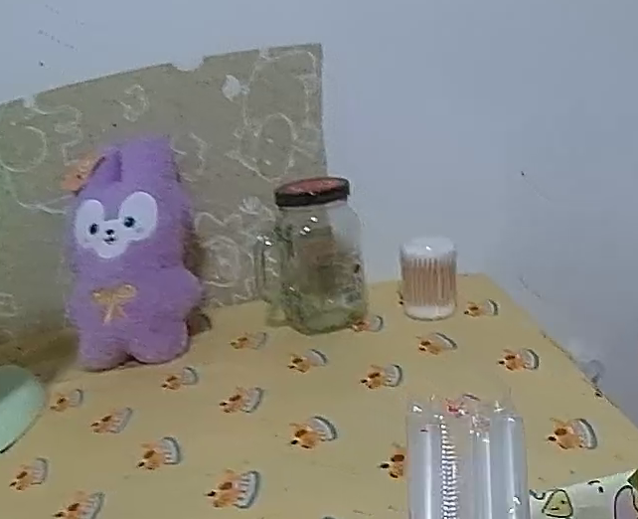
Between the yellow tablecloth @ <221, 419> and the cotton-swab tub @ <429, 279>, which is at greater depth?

The cotton-swab tub.

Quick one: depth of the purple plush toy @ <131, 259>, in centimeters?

Around 56.6 cm.

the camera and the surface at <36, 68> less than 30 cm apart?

No.

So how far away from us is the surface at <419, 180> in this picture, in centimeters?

Around 68.1 cm.

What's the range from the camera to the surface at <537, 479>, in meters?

Around 0.341 m.

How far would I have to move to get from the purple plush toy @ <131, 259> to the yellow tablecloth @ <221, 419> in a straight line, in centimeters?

Around 18.9 cm.

